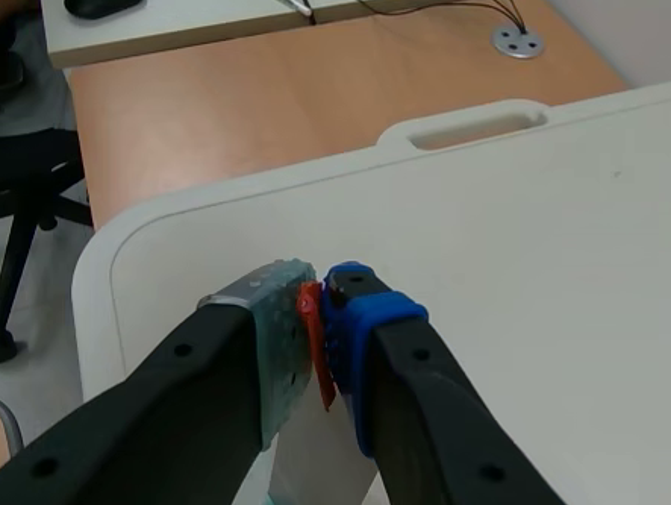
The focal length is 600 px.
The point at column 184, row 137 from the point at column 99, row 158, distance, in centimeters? 9cm
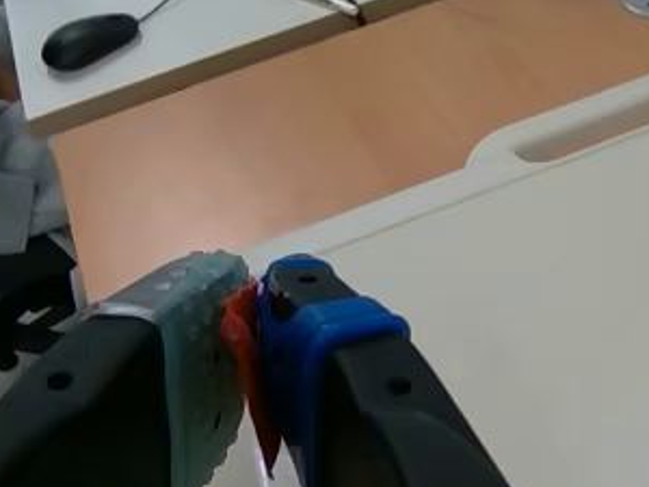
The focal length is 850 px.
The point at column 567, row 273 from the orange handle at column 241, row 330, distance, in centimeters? 23cm
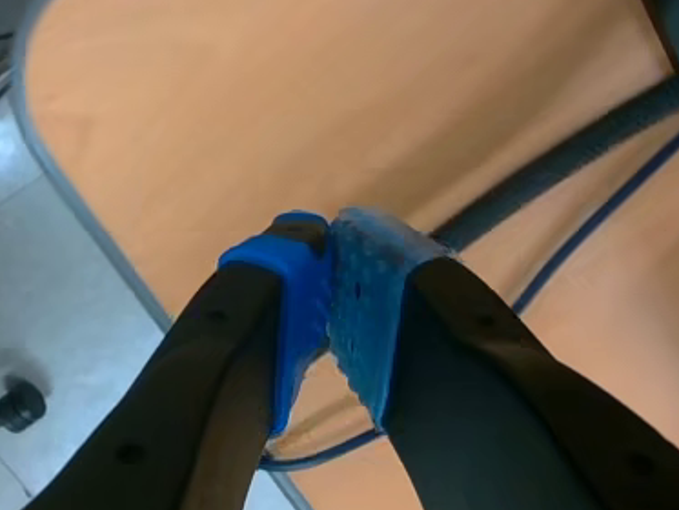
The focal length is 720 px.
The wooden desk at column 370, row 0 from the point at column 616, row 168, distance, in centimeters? 13cm
